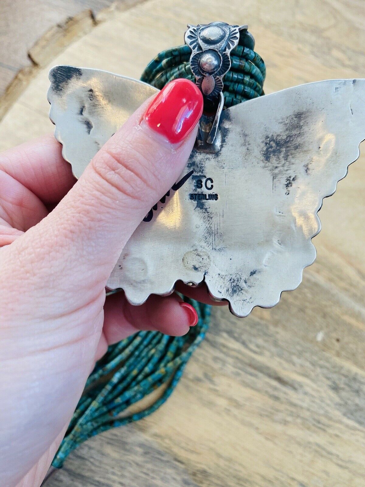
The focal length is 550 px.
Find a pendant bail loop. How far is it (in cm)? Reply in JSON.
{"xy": [211, 54], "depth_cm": 15.8}
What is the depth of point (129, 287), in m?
0.17
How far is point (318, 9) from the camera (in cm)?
23.6
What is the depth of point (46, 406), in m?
0.16
